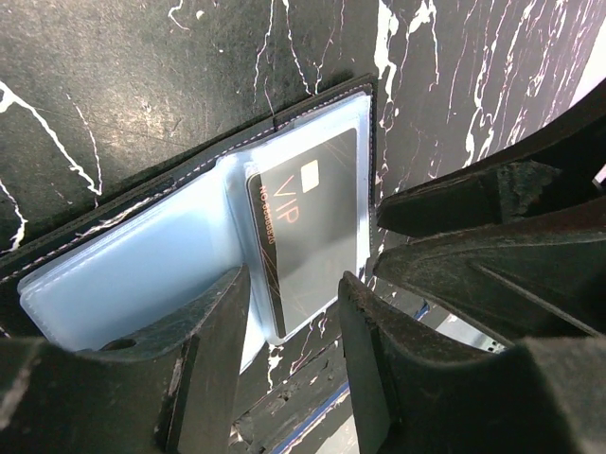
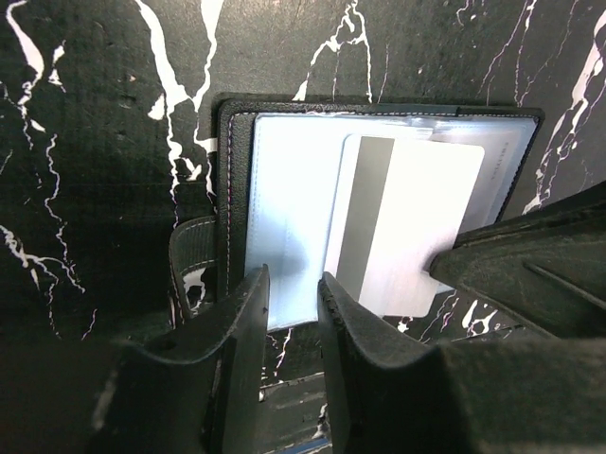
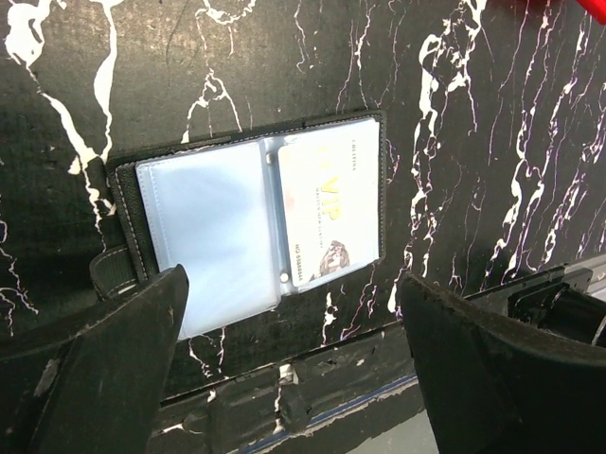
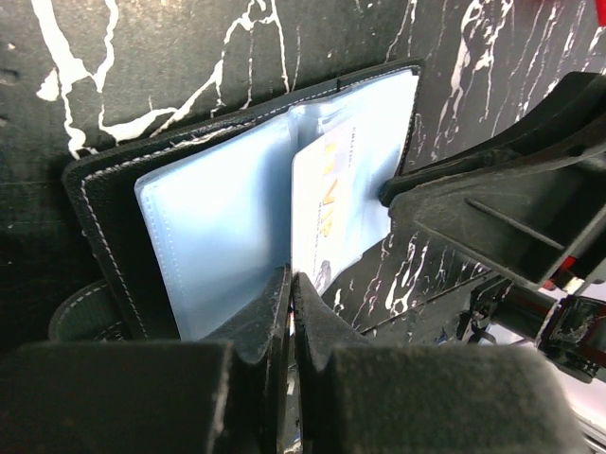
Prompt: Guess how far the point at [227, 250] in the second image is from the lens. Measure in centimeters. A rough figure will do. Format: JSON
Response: {"estimate_cm": 14}

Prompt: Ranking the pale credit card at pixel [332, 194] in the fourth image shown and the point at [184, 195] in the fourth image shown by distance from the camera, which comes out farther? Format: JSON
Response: {"estimate": "pale credit card at pixel [332, 194] in the fourth image shown"}

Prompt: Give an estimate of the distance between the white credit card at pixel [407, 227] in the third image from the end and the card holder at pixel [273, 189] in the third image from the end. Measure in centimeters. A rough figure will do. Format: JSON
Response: {"estimate_cm": 6}

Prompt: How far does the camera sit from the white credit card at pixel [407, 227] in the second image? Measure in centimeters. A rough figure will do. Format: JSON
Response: {"estimate_cm": 16}

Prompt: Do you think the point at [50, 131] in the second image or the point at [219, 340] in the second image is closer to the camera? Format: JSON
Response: {"estimate": "point at [219, 340] in the second image"}

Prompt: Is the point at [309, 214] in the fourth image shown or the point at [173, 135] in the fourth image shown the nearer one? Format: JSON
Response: {"estimate": "point at [173, 135] in the fourth image shown"}

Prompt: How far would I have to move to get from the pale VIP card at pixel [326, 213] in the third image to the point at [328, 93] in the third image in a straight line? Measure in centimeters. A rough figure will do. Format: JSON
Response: {"estimate_cm": 7}

